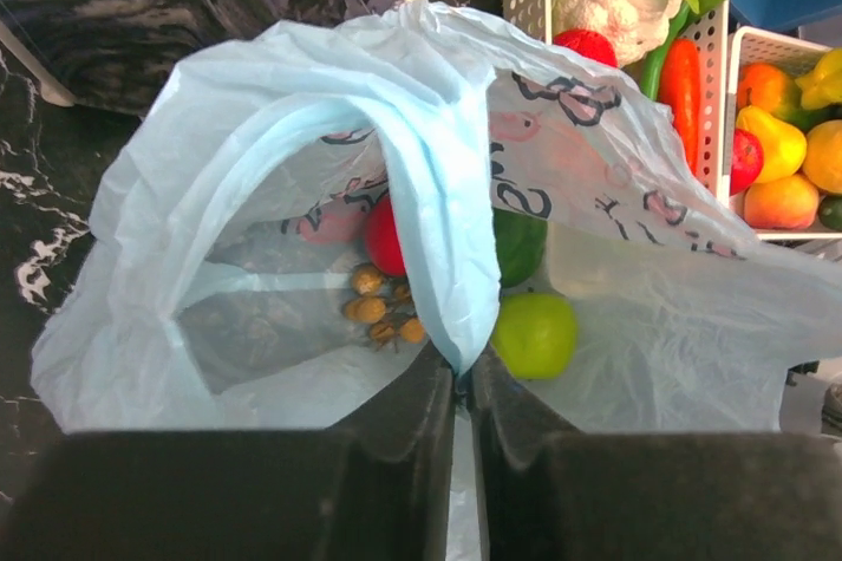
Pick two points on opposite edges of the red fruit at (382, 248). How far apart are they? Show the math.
Physical span ≈ 5.2 cm
Opposite edges: (374, 207), (388, 274)
Span in pixels = √((388 − 374)² + (274 − 207)²) = 68 px
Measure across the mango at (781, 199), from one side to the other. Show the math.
Physical span ≈ 5.9 cm
Opposite edges: (781, 178), (781, 229)
Span in pixels = 229 − 178 = 51 px
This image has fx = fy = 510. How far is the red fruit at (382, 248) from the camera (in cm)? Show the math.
Distance from the camera = focal length × physical span / span in pixels = 510 × 5.2 / 68 = 39.0 cm
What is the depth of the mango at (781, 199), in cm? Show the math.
Distance from the camera = focal length × physical span / span in pixels = 510 × 5.9 / 51 = 59.0 cm
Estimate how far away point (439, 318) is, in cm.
11.6
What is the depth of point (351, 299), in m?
0.431
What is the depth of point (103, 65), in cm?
31.8
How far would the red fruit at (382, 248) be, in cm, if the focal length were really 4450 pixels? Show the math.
Distance from the camera = focal length × physical span / span in pixels = 4450 × 5.2 / 68 = 340.3 cm
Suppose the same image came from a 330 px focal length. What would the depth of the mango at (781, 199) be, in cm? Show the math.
Distance from the camera = focal length × physical span / span in pixels = 330 × 5.9 / 51 = 38.2 cm
